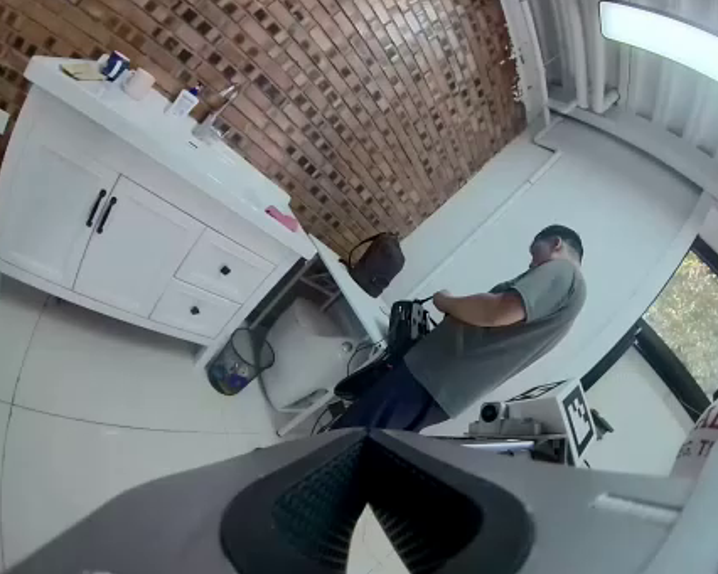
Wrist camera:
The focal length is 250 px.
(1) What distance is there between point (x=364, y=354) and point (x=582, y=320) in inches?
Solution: 47.7
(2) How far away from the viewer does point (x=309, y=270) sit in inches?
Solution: 62.4
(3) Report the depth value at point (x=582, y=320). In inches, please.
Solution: 44.1
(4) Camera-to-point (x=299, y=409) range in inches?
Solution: 47.6
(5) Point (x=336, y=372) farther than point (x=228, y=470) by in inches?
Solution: 42.2
